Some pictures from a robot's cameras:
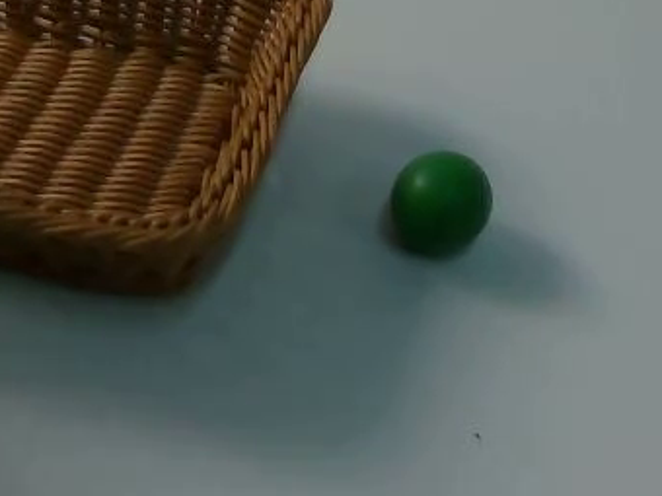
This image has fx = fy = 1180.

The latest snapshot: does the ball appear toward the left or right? Right.
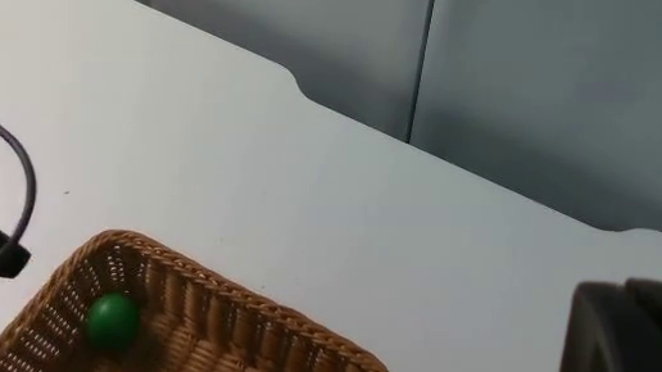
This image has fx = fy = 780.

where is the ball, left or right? Left.
